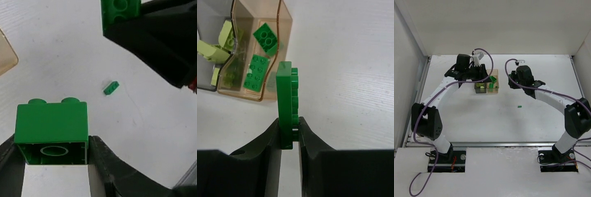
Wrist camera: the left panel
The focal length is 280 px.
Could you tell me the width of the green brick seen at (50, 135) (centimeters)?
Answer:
roughly 3.3 cm
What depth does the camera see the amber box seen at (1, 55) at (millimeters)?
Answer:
Roughly 293 mm from the viewpoint.
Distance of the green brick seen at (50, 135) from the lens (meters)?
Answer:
Depth: 0.123 m.
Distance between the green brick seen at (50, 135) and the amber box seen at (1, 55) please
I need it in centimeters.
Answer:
Best guess: 19.3 cm.
